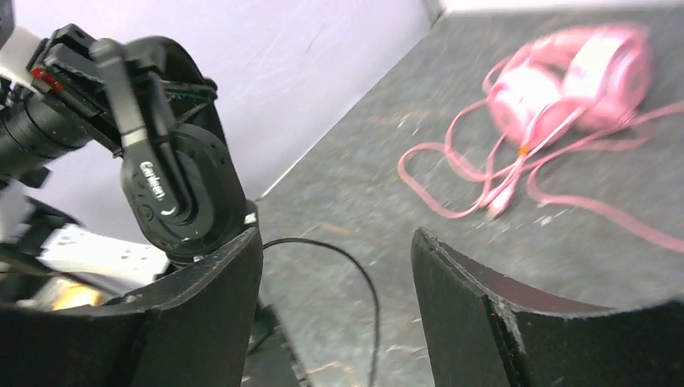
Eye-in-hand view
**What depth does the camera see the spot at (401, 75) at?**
Measured from the camera, the spot at (401, 75) is 30.2 inches away.

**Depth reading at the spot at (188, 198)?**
The camera sees the spot at (188, 198) at a depth of 8.2 inches.

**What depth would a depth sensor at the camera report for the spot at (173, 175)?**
From the look of it, the spot at (173, 175) is 8.0 inches from the camera.

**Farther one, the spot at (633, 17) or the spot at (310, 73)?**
Of the spot at (633, 17) and the spot at (310, 73), the one farther from the camera is the spot at (310, 73).

